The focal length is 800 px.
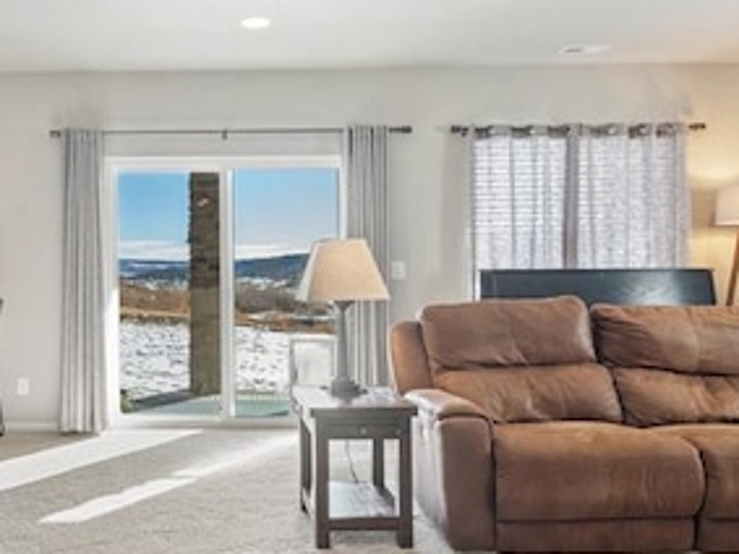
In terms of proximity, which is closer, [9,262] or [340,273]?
[340,273]

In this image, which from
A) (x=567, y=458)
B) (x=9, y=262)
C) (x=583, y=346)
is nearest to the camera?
(x=567, y=458)

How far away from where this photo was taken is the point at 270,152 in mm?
5713

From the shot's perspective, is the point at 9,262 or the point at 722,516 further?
the point at 9,262

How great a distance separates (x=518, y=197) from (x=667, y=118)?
3.91 feet

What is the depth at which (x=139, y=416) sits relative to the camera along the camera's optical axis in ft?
18.4

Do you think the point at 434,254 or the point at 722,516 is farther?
the point at 434,254

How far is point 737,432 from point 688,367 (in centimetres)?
54

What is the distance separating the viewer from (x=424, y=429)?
3695 millimetres

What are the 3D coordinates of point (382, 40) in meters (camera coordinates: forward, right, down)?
(5.13, 0.06, -1.49)

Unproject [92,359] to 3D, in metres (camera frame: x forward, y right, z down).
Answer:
(5.35, -1.94, 0.58)

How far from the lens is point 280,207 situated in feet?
19.1

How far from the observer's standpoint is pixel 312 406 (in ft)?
11.2

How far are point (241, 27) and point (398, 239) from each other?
199 centimetres

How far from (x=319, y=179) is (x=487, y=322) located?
2.16 meters

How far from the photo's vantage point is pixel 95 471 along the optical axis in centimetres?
434

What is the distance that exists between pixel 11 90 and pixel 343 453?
3410 millimetres

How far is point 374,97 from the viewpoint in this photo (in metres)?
5.89

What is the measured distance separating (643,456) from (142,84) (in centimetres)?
398

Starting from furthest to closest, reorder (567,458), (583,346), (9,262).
(9,262) > (583,346) > (567,458)

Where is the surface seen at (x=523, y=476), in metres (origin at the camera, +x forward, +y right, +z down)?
(3.39, 0.58, 0.79)

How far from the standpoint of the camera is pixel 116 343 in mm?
5576

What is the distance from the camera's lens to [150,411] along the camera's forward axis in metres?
5.68
